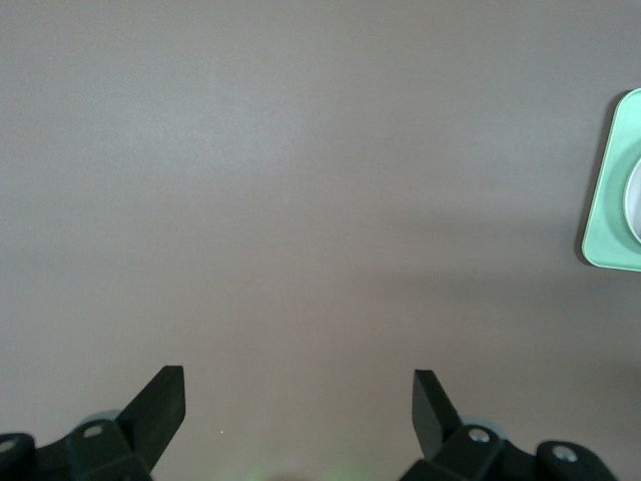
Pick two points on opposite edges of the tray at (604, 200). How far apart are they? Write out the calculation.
Real span ≈ 22.1 cm
Opposite edges: (610, 121), (610, 268)
Span in pixels = 268 - 121 = 147 px
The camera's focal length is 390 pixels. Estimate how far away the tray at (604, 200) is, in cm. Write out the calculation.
Depth = focal length * real span / span in pixels = 390 * 22.1 / 147 = 58.6 cm
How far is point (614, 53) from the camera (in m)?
0.552
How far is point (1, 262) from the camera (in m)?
0.637
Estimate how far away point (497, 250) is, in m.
0.609
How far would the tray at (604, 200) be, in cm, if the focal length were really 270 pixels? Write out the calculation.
Depth = focal length * real span / span in pixels = 270 * 22.1 / 147 = 40.6 cm
